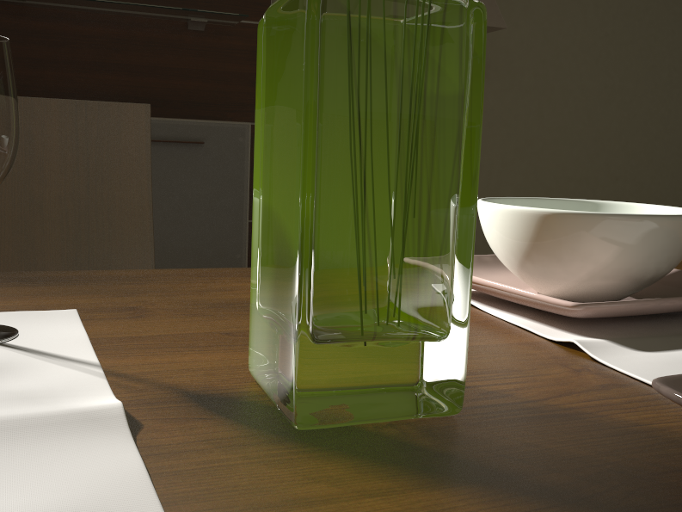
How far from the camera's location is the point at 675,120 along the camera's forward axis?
397 cm

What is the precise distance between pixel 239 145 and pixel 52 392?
238cm

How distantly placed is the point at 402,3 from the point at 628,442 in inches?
11.1

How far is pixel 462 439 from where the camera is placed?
0.44m

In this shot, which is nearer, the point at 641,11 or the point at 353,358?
the point at 353,358

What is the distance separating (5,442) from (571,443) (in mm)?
308

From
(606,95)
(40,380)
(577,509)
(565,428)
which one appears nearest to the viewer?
(577,509)

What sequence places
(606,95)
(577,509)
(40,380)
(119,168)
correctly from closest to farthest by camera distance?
(577,509) < (40,380) < (119,168) < (606,95)

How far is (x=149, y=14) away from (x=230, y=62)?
37cm

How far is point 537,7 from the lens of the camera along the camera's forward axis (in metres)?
3.59

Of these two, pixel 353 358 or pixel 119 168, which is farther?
pixel 119 168

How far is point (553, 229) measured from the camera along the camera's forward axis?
734 millimetres

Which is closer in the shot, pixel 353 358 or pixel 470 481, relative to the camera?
pixel 470 481

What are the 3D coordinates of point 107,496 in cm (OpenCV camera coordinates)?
(-10, 11, 34)

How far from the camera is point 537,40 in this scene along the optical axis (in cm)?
361

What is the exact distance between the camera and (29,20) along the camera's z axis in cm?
280

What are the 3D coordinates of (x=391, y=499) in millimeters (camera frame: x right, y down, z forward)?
(24, 114, 358)

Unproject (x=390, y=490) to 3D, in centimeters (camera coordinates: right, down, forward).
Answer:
(2, 11, 37)

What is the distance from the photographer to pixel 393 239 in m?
0.44

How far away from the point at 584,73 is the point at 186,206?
7.00ft

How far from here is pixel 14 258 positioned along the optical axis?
48.5 inches

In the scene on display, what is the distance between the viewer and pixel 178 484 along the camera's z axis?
365mm

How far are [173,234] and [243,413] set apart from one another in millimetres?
2363
